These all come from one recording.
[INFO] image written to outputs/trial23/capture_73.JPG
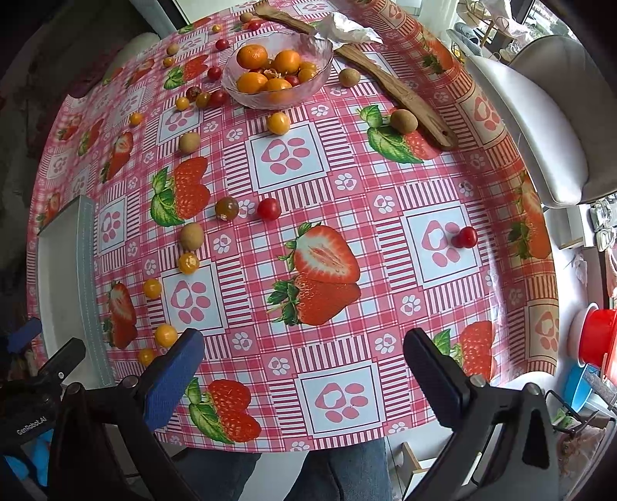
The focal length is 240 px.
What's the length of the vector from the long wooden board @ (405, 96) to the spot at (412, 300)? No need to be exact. 224 mm.
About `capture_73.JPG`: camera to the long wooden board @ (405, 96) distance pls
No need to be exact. 203 mm.
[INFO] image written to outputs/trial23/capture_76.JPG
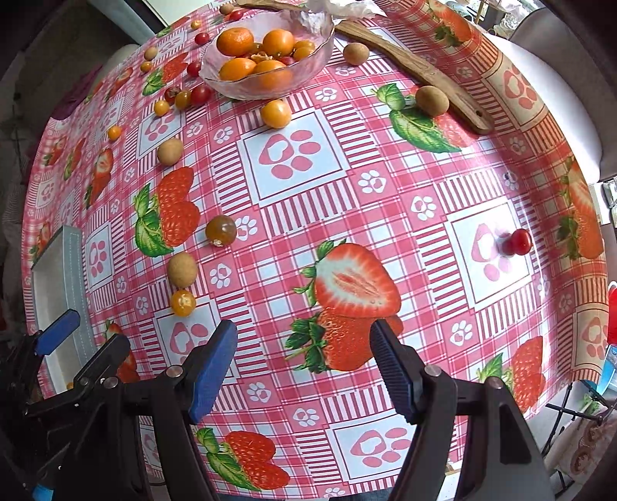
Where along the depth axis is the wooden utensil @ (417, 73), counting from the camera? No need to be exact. 146 mm.
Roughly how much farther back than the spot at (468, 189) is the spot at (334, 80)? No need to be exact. 26 mm.
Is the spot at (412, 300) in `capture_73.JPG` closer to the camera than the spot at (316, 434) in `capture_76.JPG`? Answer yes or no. No.
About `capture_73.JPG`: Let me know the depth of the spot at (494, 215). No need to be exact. 184 mm.
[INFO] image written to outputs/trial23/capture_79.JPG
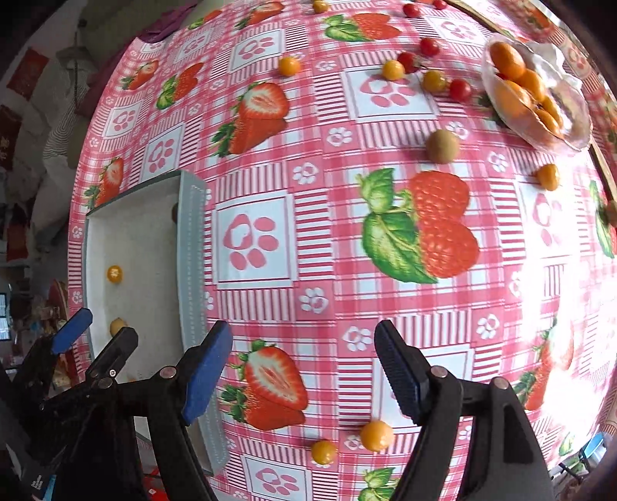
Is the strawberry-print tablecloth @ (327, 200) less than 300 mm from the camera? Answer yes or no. Yes.
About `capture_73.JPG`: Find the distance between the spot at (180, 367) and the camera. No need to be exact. 81 mm.
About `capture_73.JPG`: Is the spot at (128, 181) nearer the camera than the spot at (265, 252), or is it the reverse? The spot at (265, 252).
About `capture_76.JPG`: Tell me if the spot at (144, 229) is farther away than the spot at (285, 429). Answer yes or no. Yes.
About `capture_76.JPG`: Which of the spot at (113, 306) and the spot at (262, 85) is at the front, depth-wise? The spot at (262, 85).
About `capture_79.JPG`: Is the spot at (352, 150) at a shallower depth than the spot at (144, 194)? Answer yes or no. Yes.
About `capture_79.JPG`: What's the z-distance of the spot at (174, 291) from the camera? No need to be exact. 200 mm.
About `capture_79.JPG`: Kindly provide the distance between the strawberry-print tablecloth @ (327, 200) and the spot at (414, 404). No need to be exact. 139 mm.
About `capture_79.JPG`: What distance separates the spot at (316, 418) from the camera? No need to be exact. 160 mm.
